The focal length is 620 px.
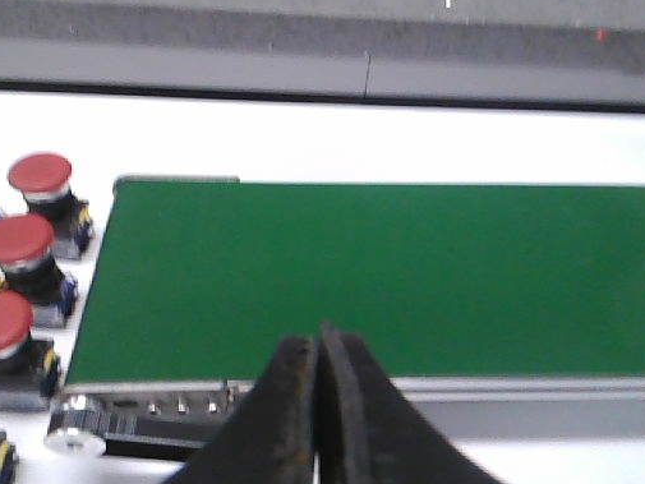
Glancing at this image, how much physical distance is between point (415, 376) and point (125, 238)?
18.3 cm

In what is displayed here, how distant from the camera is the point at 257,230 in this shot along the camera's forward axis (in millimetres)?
378

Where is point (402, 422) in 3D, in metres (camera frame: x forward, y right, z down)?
(0.084, 0.011, 0.024)

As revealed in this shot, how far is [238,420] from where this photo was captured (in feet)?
0.274

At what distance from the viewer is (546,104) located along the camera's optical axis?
60.3cm

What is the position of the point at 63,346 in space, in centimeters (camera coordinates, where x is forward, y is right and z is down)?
(39.2, -16.2, 6.5)

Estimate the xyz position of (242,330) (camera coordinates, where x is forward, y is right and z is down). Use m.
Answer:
(0.328, -0.042, 0.046)

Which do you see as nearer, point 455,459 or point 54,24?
point 455,459

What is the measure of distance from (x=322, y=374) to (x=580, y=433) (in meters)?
0.315

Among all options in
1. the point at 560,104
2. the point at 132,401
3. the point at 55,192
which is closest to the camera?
the point at 132,401

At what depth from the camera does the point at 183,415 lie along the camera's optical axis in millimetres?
312

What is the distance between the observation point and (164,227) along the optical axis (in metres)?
0.373

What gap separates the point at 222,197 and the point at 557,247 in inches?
8.21

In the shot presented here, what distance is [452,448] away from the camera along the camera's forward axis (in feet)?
0.253

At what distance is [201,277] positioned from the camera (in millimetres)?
350

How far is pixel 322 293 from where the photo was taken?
0.348 m

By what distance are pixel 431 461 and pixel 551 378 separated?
10.73 inches

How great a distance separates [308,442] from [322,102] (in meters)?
0.538

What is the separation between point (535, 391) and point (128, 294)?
220mm

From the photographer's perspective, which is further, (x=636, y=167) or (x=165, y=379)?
(x=636, y=167)

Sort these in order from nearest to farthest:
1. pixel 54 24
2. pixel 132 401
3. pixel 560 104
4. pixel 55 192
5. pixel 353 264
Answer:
1. pixel 132 401
2. pixel 353 264
3. pixel 55 192
4. pixel 54 24
5. pixel 560 104

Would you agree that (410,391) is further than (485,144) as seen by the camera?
No

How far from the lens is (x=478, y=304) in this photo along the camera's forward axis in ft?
1.150
